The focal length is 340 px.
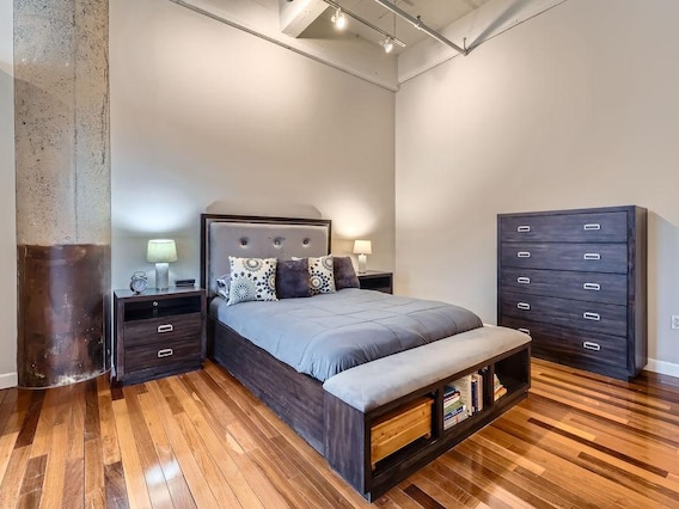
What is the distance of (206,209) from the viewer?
3.37 metres

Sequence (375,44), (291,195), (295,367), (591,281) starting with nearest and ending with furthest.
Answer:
(295,367)
(591,281)
(291,195)
(375,44)

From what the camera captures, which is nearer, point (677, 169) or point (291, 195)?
point (677, 169)

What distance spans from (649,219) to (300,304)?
2.89 metres

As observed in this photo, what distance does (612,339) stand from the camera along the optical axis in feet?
8.90

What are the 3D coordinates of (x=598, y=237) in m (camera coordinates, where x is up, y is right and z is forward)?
(0.14, 2.04, 2.76)

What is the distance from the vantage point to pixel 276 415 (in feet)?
6.96

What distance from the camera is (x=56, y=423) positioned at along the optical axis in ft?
6.50

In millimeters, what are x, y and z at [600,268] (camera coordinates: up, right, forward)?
(-109, 2058, 2762)

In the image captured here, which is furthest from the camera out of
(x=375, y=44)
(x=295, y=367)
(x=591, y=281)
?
(x=375, y=44)

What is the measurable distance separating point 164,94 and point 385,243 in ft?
10.6

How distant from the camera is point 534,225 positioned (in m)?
3.11

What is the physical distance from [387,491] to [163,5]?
4.13 metres

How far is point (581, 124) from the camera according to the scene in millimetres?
3198

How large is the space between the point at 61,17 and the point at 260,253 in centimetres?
244

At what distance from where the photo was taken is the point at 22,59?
2.45m

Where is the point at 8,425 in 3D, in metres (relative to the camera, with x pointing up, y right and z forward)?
(-0.99, -1.92, 1.94)

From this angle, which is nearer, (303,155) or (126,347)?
(126,347)

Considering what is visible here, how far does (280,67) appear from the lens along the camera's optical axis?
3.89 metres

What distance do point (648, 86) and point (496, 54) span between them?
59.6 inches

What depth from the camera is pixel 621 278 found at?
266 centimetres

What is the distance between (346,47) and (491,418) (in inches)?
175

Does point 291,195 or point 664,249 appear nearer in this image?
point 664,249
